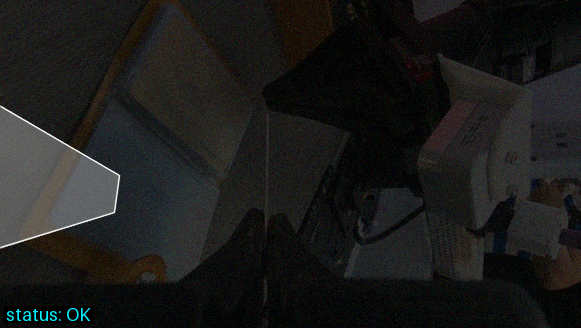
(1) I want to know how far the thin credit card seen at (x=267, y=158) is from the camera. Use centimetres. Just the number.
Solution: 33
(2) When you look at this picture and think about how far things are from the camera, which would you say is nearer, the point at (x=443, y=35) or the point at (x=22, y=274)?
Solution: point at (x=22, y=274)
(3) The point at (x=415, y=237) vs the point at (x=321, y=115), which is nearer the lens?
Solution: point at (x=321, y=115)
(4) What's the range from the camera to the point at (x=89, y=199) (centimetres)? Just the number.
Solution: 18
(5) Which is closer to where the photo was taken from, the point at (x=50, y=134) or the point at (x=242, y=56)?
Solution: point at (x=50, y=134)
